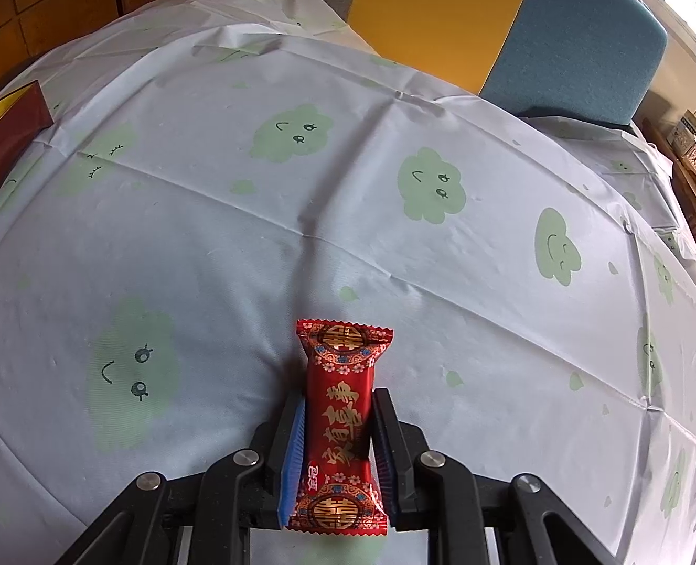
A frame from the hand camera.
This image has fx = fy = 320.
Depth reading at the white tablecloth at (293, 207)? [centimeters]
16.0cm.
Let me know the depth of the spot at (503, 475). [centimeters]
11.5cm.
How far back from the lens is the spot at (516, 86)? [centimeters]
59.3cm.
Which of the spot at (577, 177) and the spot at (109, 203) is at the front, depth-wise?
The spot at (109, 203).
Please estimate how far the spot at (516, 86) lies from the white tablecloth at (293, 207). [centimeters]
75.5cm.
